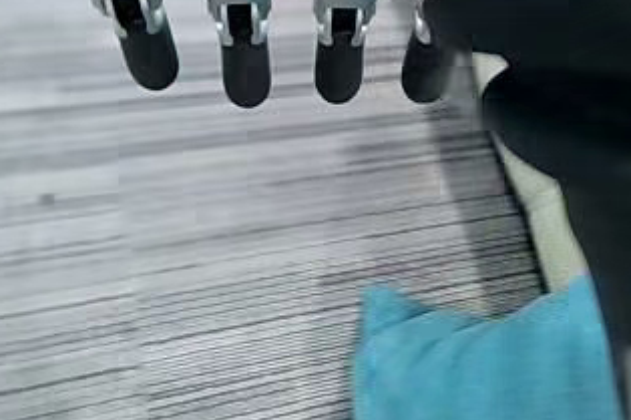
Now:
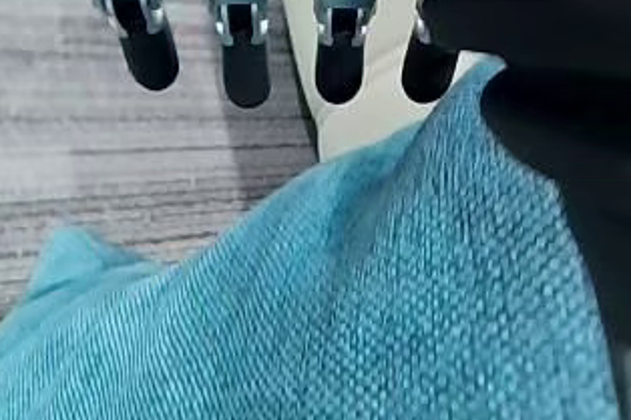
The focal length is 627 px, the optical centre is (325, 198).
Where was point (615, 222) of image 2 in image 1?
on the gripper
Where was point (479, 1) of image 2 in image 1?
on the gripper
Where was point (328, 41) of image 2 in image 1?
on the gripper
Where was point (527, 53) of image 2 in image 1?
on the gripper
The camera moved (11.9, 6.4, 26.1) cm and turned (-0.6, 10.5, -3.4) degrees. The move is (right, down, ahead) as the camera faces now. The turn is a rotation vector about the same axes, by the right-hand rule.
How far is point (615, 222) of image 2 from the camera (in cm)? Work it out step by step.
Match in image 1: it moves with the camera, so can't triangulate
Depth by eye ~ 6.2 cm
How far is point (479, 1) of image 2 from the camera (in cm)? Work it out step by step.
Match in image 1: it moves with the camera, so can't triangulate
Depth by eye ~ 6.4 cm
